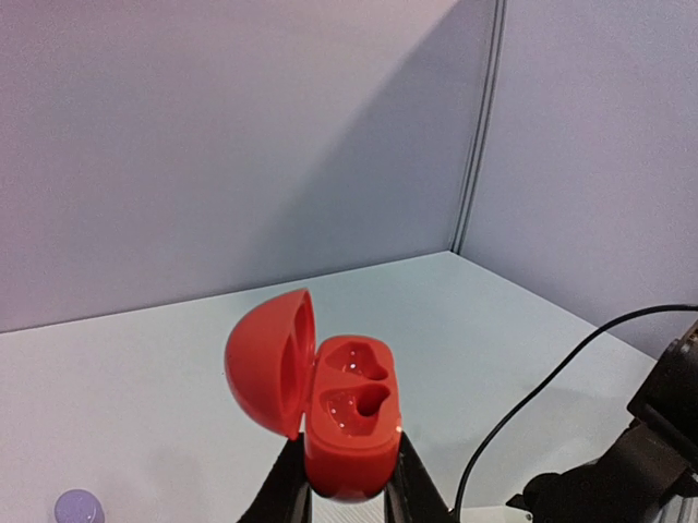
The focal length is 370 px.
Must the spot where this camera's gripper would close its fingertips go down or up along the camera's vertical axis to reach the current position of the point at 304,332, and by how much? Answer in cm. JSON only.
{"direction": "up", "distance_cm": 3.4}

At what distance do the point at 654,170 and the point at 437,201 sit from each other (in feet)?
1.858

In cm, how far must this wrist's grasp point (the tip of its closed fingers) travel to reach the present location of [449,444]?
37.7

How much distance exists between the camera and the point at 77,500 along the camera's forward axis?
230 millimetres

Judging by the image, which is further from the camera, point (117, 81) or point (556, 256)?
point (556, 256)

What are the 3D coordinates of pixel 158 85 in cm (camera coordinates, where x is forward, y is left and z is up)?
(45.2, 27.0, 24.8)

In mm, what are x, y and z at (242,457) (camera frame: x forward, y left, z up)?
(347, 110, -214)

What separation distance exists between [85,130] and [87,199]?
0.102 meters

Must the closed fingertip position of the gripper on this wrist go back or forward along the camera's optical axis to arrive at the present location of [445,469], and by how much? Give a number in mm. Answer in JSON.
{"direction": "forward", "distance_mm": 272}

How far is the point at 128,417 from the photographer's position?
0.356m

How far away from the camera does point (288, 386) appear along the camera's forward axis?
7.3 cm

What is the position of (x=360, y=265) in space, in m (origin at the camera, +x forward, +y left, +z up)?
(0.870, -0.035, -0.021)

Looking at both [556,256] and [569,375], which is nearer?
[569,375]

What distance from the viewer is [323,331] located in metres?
0.587

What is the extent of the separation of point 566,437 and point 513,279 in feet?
1.959

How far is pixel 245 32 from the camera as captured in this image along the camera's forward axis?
1.627 feet

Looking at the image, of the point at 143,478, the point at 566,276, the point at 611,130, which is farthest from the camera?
the point at 566,276

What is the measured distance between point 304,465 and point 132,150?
536 mm

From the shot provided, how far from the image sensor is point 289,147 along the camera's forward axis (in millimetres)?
634

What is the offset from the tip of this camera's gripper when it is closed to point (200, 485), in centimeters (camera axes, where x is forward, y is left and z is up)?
(20.9, 14.5, -17.5)

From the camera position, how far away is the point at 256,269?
2.265ft

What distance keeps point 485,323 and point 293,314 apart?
681mm

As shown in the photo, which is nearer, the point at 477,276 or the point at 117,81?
the point at 117,81

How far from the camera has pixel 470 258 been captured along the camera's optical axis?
1.063 metres

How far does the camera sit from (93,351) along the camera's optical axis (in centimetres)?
43.8

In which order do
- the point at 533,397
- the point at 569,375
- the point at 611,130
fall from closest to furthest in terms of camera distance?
the point at 533,397, the point at 569,375, the point at 611,130

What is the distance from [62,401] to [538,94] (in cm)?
113.6
